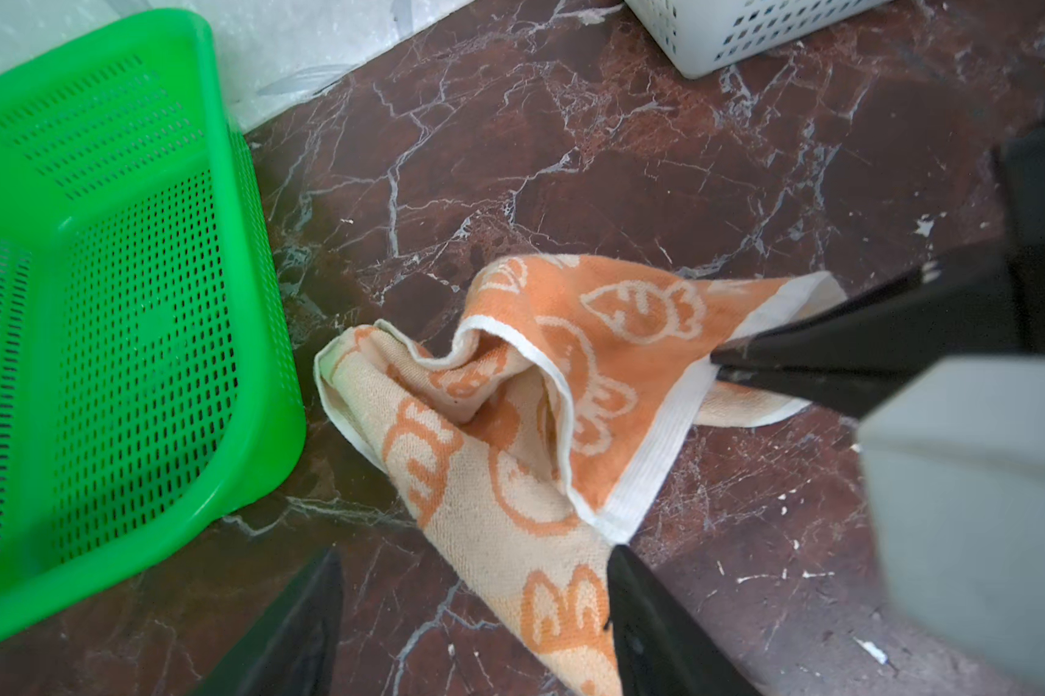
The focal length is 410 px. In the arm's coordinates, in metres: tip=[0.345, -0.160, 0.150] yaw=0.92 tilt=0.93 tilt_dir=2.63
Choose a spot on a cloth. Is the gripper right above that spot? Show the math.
Cloth: pixel (598, 357)
Spot straight below the gripper: (508, 563)
Error right in the image ~ 0.045 m
Error up in the image ~ 0.078 m
Image right, in the arm's axes = (cos(yaw), sin(yaw)) = (cos(0.92), sin(0.92)) = (0.606, 0.796)
Image up, in the arm's axes = (-sin(yaw), cos(yaw)) = (-0.796, 0.606)
Move = error right * image right + error up * image up = 0.045 * (0.606, 0.796) + 0.078 * (-0.796, 0.606) = (-0.035, 0.083) m
New position = tip + move = (0.345, -0.160) + (-0.035, 0.083) = (0.310, -0.077) m
Distance to move = sqrt((-0.035)**2 + 0.083**2) = 0.090 m
Lined up (within 0.02 m)? 0.090 >= 0.02, so no
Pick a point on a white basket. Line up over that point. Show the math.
White basket: pixel (716, 16)
Spot straight below the gripper: (508, 563)
Error right in the image ~ 0.148 m
Error up in the image ~ 0.292 m
Image right, in the arm's axes = (cos(yaw), sin(yaw)) = (cos(0.92), sin(0.92)) = (0.606, 0.796)
Image up, in the arm's axes = (-sin(yaw), cos(yaw)) = (-0.796, 0.606)
Move = error right * image right + error up * image up = 0.148 * (0.606, 0.796) + 0.292 * (-0.796, 0.606) = (-0.143, 0.295) m
New position = tip + move = (0.345, -0.160) + (-0.143, 0.295) = (0.202, 0.135) m
Distance to move = sqrt((-0.143)**2 + 0.295**2) = 0.328 m
Lined up to begin with (within 0.02 m)? 0.328 >= 0.02, so no
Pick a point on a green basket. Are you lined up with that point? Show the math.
Green basket: pixel (98, 410)
Spot straight below the gripper: (508, 563)
Error right in the image ~ -0.297 m
Error up in the image ~ 0.092 m
Image right, in the arm's axes = (cos(yaw), sin(yaw)) = (cos(0.92), sin(0.92)) = (0.606, 0.796)
Image up, in the arm's axes = (-sin(yaw), cos(yaw)) = (-0.796, 0.606)
Move = error right * image right + error up * image up = -0.297 * (0.606, 0.796) + 0.092 * (-0.796, 0.606) = (-0.253, -0.181) m
New position = tip + move = (0.345, -0.160) + (-0.253, -0.181) = (0.092, -0.341) m
Distance to move = sqrt((-0.253)**2 + (-0.181)**2) = 0.311 m
Lined up (within 0.02 m)? 0.311 >= 0.02, so no
